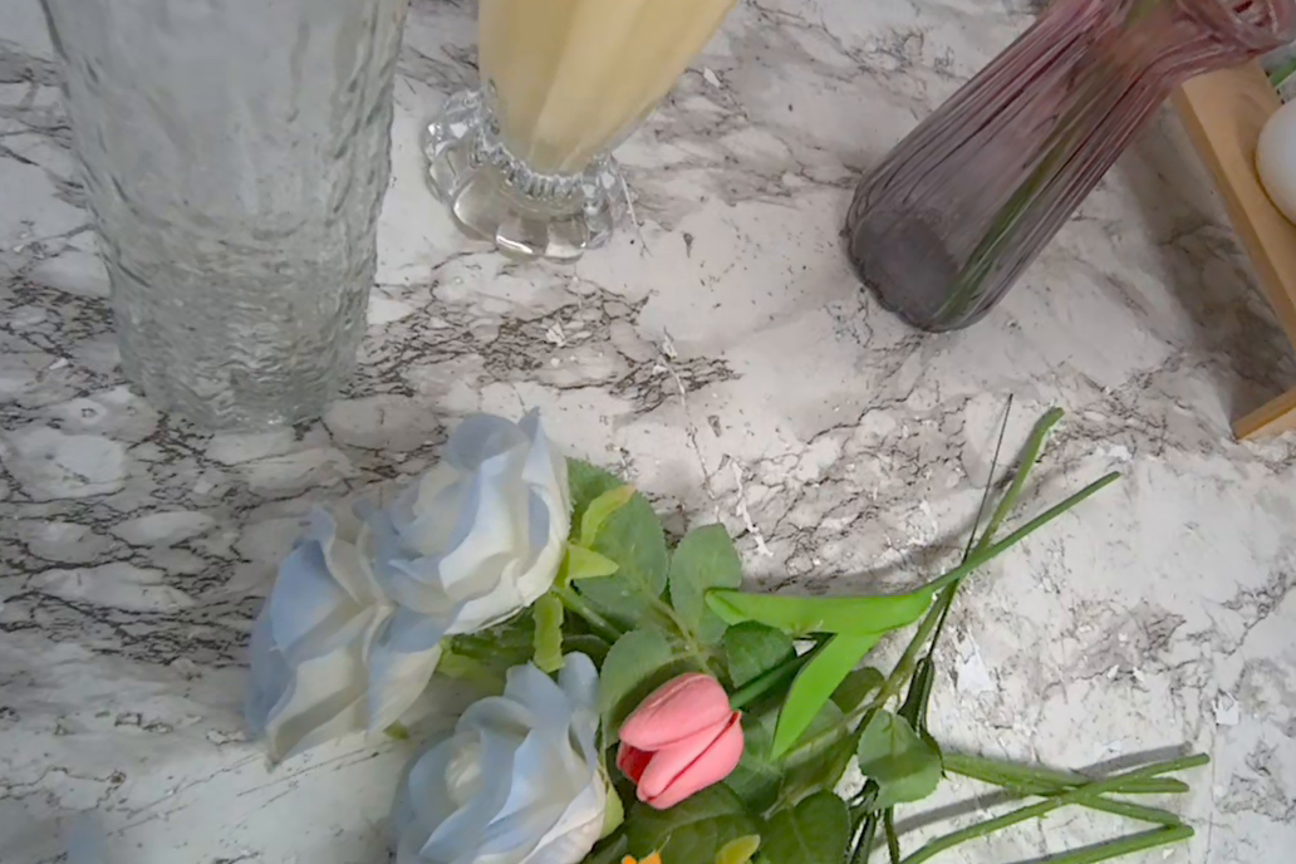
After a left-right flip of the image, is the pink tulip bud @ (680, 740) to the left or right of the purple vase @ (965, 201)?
Right.
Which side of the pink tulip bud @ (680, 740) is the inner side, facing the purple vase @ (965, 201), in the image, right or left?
Right.
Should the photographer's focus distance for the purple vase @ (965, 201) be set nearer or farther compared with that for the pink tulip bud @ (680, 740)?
Farther.
